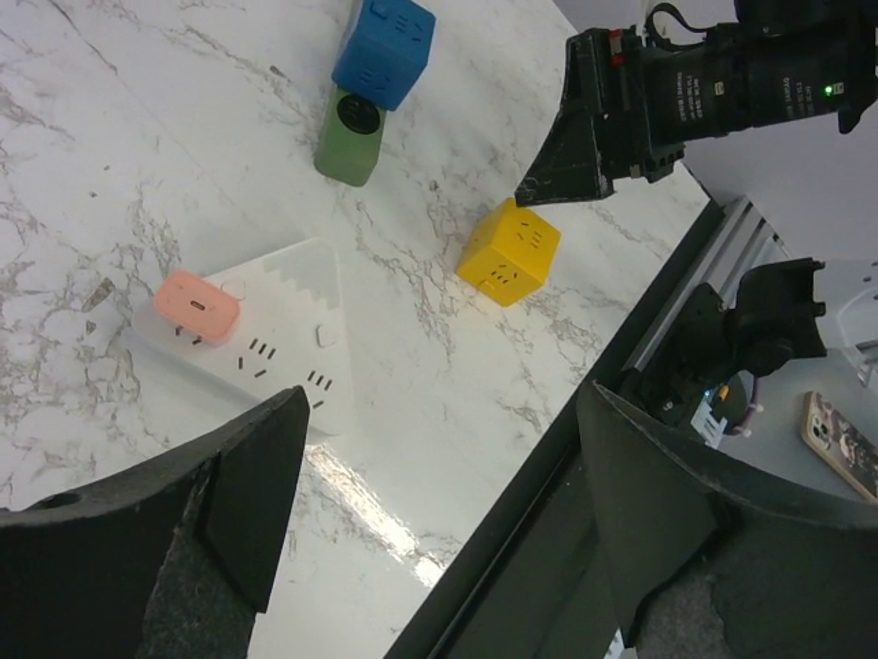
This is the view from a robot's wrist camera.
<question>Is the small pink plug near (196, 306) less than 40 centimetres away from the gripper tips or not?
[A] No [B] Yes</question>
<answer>B</answer>
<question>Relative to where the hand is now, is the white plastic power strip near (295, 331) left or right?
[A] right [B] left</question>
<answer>B</answer>
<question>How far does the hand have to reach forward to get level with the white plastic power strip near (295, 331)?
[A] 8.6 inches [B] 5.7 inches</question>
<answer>B</answer>
